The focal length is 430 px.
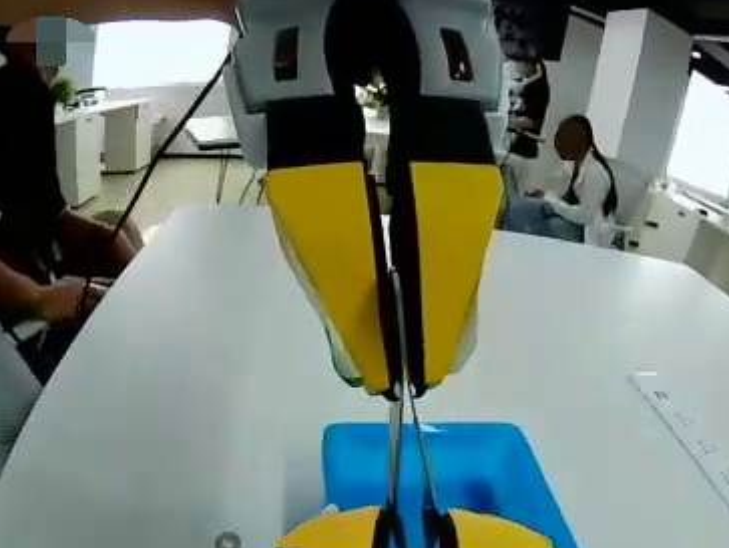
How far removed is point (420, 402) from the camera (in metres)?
0.328

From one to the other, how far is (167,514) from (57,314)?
57.7cm

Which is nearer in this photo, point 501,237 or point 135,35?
point 501,237

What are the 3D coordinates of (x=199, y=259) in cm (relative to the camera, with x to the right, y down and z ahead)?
(-20.8, -2.1, 51.0)

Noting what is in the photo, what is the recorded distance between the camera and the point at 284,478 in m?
0.245

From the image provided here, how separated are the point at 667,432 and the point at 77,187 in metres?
3.577

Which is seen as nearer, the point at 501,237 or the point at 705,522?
the point at 705,522

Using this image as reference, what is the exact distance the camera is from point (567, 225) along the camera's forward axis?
2033 millimetres

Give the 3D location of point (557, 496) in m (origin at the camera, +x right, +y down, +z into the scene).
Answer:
(0.133, 0.155, 0.245)

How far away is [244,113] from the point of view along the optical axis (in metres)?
0.099

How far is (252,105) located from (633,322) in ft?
1.949

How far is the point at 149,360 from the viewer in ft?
1.075

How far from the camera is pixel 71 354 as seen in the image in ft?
1.025

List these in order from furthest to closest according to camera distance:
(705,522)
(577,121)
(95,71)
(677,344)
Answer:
(95,71), (577,121), (677,344), (705,522)

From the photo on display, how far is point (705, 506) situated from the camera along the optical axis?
22.4 centimetres

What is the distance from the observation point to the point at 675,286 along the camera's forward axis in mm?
707

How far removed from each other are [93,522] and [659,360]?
0.594 metres
